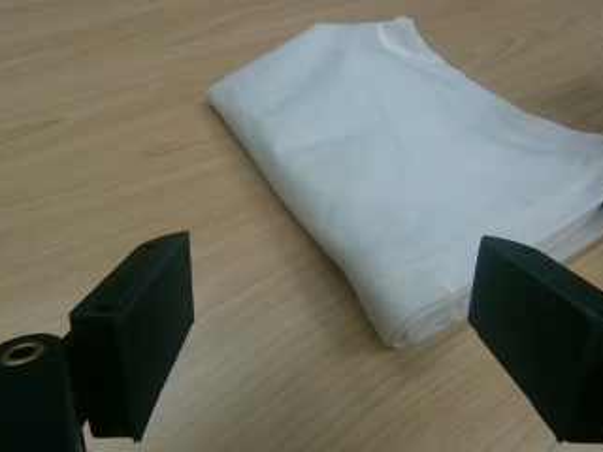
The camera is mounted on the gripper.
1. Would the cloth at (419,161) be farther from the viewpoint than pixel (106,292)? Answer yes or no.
yes
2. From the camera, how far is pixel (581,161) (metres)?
0.218 m, roughly.
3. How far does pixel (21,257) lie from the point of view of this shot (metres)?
Around 0.185 m.
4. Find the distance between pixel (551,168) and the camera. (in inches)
It's roughly 8.5 in from the lens.
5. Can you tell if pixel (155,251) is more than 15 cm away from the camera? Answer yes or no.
no
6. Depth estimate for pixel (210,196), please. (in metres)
It's about 0.215 m away.
